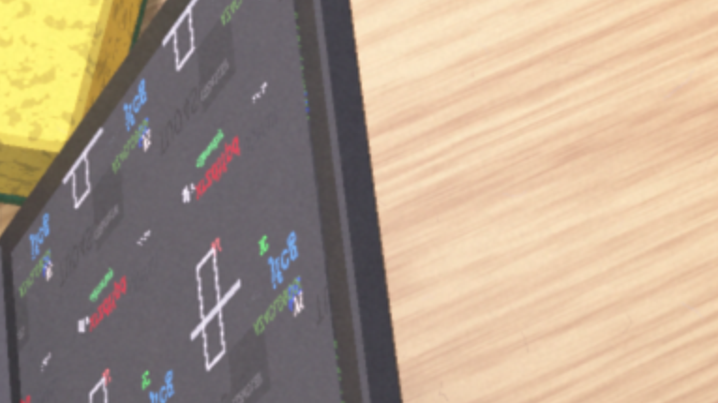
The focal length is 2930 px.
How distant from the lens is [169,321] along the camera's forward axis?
62.3 cm

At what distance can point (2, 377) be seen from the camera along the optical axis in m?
0.726

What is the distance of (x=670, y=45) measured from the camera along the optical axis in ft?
2.522

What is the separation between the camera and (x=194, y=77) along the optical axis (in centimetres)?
62.0

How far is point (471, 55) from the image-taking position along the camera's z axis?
0.770 m

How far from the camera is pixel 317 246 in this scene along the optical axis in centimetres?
55.3

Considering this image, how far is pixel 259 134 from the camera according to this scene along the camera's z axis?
1.915 feet

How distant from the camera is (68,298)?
68.6 cm
